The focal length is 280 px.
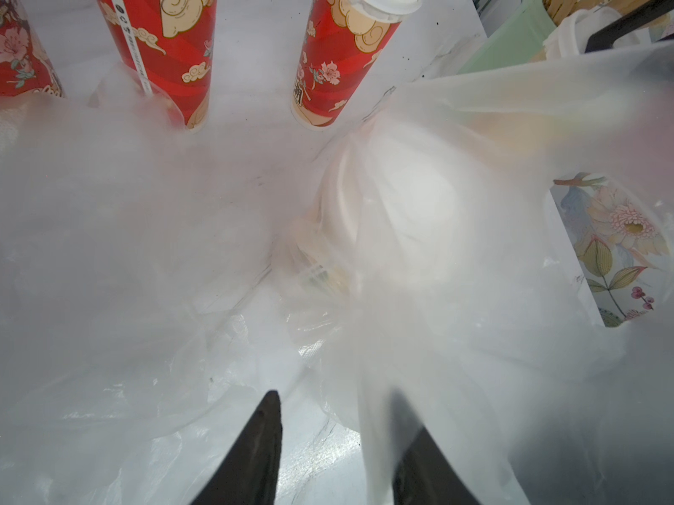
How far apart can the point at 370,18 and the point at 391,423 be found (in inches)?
9.76

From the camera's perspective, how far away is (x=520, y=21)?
1.146 ft

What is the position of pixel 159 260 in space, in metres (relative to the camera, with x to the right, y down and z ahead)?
(-0.161, 0.006, 0.256)

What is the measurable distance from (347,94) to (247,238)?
178 mm

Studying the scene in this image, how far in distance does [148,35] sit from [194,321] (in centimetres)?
20.5

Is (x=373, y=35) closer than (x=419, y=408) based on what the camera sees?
No

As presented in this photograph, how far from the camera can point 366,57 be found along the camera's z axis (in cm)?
24.8

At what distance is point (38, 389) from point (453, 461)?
32.4cm

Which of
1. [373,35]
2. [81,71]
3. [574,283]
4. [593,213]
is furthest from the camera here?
[593,213]

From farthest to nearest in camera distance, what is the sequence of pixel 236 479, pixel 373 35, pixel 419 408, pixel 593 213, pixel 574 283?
pixel 593 213, pixel 574 283, pixel 373 35, pixel 419 408, pixel 236 479

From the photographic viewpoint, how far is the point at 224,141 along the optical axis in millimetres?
304

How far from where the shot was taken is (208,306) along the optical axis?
264mm

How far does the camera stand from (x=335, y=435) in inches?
11.11

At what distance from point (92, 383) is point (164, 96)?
0.729 ft

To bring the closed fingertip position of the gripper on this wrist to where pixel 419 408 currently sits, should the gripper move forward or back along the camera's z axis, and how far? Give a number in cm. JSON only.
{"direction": "forward", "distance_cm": 10.5}

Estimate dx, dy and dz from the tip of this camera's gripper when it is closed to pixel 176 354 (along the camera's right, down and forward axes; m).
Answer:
(-0.138, 0.034, 0.149)

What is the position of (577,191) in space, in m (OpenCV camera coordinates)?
(0.461, -0.110, 0.542)

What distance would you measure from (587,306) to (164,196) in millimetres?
646

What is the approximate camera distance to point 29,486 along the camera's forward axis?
0.645 feet

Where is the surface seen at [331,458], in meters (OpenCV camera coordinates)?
(-0.006, 0.186, 0.277)

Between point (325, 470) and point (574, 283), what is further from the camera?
point (574, 283)

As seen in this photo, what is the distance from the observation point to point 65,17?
268 mm

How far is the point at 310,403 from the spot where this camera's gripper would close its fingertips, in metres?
0.205

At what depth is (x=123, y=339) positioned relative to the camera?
23.4 cm

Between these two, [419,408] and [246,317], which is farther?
[246,317]

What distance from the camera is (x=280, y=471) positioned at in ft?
0.845

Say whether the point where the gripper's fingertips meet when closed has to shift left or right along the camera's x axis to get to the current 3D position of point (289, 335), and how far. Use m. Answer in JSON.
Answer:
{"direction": "left", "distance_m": 0.048}
